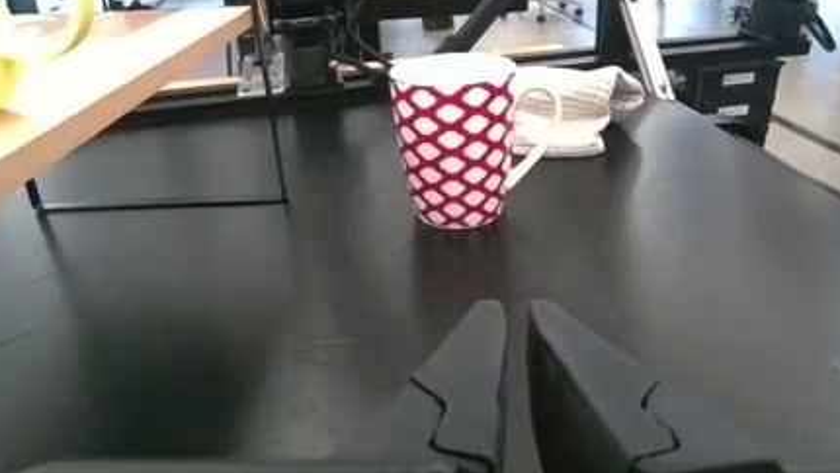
**Tell me the gap between the fingertips and the patterned mug located at (456, 102).**
Roughly 30.1 centimetres.

